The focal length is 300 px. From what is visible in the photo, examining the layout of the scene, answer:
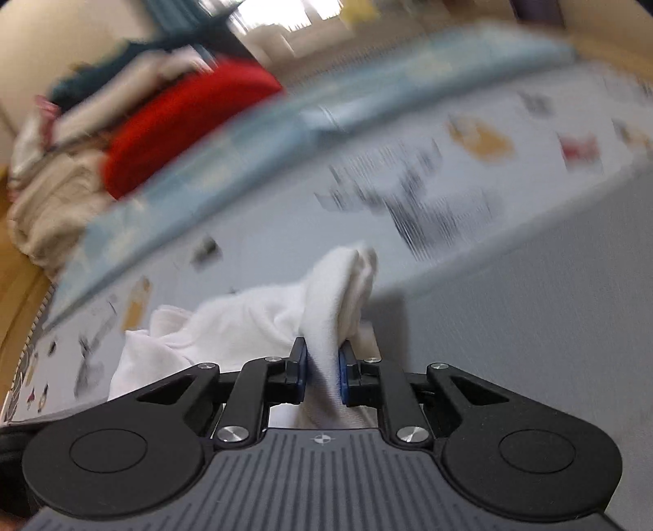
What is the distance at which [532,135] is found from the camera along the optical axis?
0.33m

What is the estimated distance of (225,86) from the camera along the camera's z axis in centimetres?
63.3

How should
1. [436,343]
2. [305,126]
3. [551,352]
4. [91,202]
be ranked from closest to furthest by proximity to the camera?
1. [551,352]
2. [436,343]
3. [305,126]
4. [91,202]

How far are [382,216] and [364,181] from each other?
91 millimetres

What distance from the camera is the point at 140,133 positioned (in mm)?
640

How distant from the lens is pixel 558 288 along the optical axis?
0.655 ft

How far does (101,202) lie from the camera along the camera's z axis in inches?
30.27

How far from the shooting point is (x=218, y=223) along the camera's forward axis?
54.0 cm

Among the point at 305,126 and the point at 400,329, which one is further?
the point at 305,126

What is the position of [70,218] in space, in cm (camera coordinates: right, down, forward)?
(-84.0, -18.3, 73.1)

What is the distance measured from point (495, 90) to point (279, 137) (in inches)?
18.28

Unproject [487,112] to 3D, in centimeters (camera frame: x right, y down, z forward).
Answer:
(27.5, -27.3, 40.9)

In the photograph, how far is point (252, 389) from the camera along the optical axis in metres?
0.08

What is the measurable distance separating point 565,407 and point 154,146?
932 millimetres

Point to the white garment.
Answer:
(244,319)

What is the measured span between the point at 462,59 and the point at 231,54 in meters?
0.68

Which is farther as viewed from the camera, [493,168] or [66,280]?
[66,280]

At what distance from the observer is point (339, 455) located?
5.2cm
